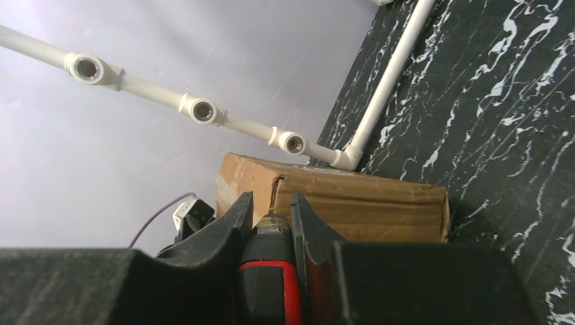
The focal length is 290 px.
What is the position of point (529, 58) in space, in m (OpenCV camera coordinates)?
(0.265, -0.117, 0.318)

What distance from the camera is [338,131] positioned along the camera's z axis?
0.670 m

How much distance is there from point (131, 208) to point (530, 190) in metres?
0.801

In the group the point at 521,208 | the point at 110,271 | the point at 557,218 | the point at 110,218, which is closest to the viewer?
the point at 110,271

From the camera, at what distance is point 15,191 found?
0.681 m

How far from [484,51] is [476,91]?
0.193ft

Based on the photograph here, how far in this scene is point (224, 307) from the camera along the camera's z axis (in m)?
0.078

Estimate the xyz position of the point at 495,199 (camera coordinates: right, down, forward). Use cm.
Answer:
(21.4, 3.5, 30.1)

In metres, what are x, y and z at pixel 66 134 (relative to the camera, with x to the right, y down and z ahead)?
(-0.512, -0.072, 0.672)

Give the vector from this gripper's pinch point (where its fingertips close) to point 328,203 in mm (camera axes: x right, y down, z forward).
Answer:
(42, 15, 102)

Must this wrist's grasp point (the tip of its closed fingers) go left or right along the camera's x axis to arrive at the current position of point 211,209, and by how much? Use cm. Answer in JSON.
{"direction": "left", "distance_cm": 11.2}

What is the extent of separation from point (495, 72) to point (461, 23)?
5.05 inches

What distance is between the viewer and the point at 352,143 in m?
0.539

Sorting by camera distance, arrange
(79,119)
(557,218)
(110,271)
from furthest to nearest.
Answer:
(79,119)
(557,218)
(110,271)

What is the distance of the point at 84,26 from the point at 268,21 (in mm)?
397

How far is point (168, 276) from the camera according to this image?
0.145 ft

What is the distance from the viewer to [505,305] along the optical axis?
3.0cm

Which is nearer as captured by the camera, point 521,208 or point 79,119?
point 521,208

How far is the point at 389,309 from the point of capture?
3.0 cm

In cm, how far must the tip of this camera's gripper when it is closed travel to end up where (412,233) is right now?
19.3

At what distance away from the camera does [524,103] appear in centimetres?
30.7

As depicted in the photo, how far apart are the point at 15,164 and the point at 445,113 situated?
88.2 centimetres

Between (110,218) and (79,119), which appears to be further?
(110,218)

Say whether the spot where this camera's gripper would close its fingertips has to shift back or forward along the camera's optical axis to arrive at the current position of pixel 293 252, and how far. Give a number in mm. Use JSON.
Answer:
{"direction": "back", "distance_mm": 52}

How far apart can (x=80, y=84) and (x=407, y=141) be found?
0.695 metres

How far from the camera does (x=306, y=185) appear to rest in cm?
24.5

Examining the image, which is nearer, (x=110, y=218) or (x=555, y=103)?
(x=555, y=103)
